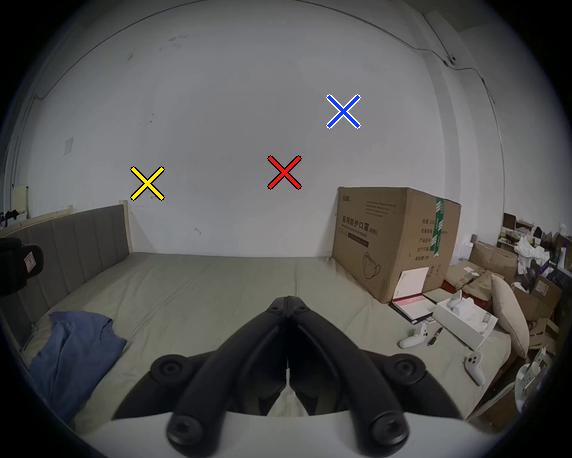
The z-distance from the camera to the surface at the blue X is 96 centimetres.
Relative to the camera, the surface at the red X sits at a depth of 101 centimetres.
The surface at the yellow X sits 87 centimetres from the camera.
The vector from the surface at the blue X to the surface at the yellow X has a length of 145 centimetres.
